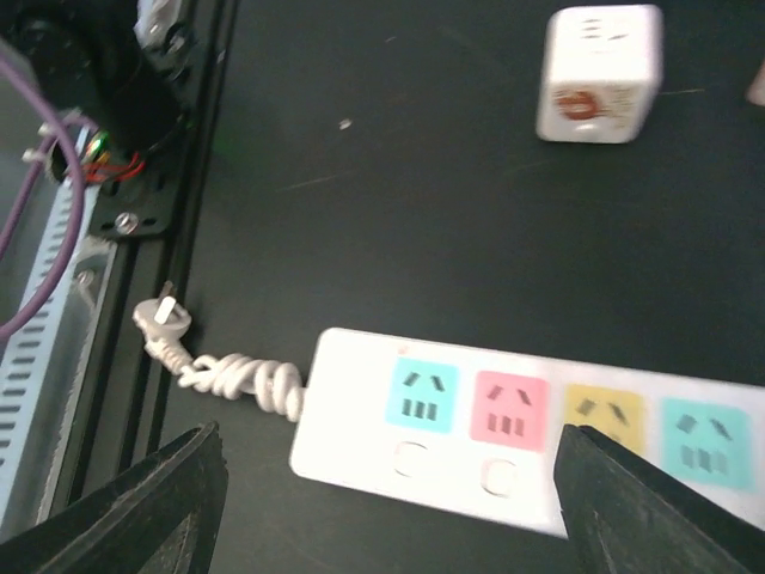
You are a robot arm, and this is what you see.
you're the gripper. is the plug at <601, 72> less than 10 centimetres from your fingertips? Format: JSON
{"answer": false}

